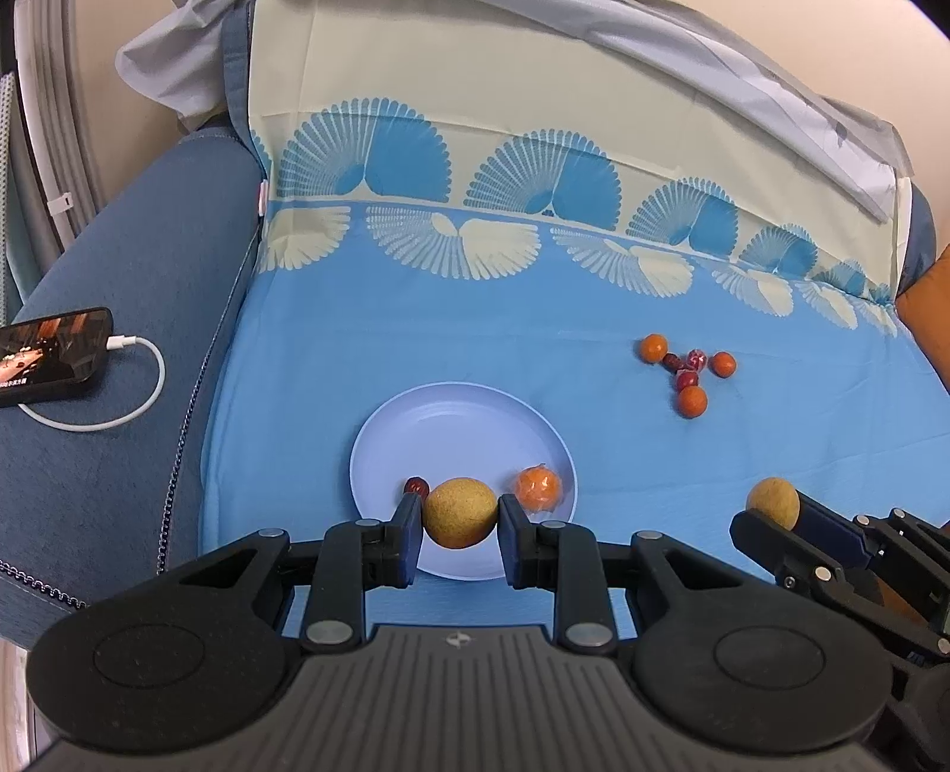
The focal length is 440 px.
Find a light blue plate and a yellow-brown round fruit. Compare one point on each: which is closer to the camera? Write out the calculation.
Light blue plate: at (437, 432), depth ≈ 42.2 cm
Yellow-brown round fruit: at (460, 513), depth ≈ 13.5 cm
Comparison: 13.5 < 42.2
Answer: yellow-brown round fruit
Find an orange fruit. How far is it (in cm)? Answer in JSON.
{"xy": [690, 400], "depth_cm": 48.5}
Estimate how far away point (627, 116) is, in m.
0.591
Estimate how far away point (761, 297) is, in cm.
72.4
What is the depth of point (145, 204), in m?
0.366
